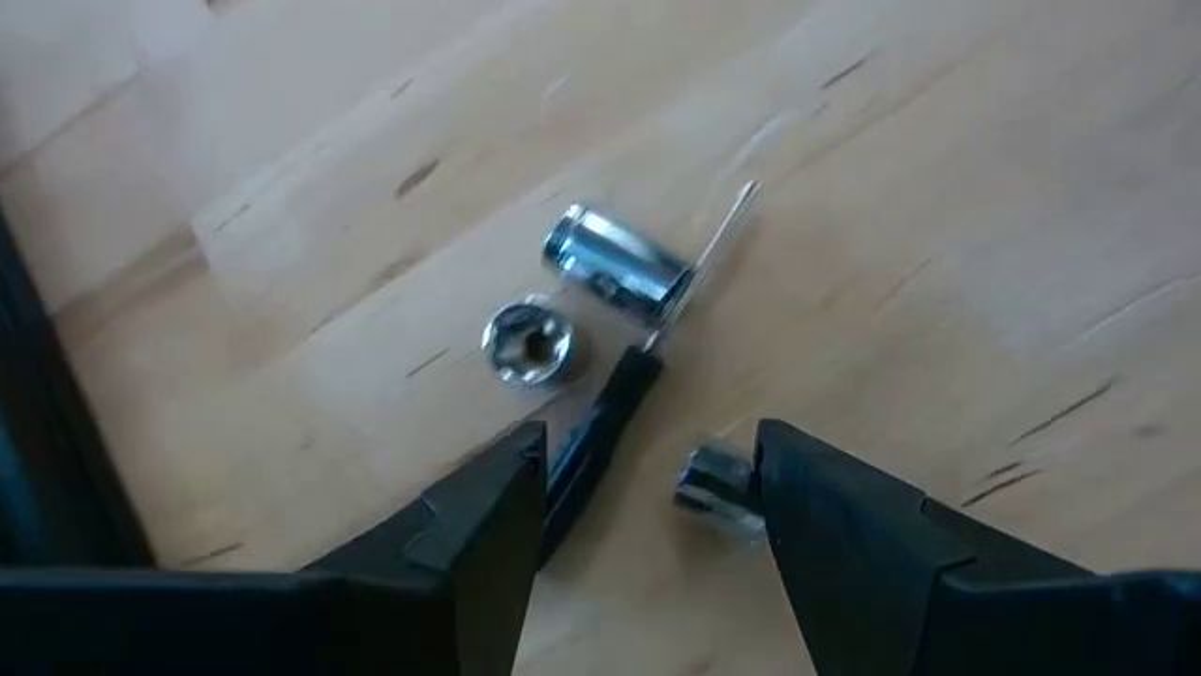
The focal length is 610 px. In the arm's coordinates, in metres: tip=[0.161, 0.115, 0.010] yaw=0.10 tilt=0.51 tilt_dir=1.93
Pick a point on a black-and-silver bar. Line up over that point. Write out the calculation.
Black-and-silver bar: at (610, 423)
Spot straight below the gripper: (666, 446)
Error right in the picture ≈ -0.012 m
Error up in the picture ≈ 0.005 m
Picture right, in the arm's axes = (cos(yaw), sin(yaw)) = (cos(0.10), sin(0.10)) = (0.995, 0.100)
Picture up, in the arm's axes = (-sin(yaw), cos(yaw)) = (-0.100, 0.995)
Move = error right × picture right + error up × picture up = -0.012 × (0.995, 0.100) + 0.005 × (-0.100, 0.995) = (-0.012, 0.004) m
Goal = tip + move = (0.161, 0.115) + (-0.012, 0.004) = (0.149, 0.119) m
Distance to move = √((-0.012)² + 0.004²) = 0.013 m
Lined up before the move (within 0.02 m)? 0.013 < 0.02, so yes
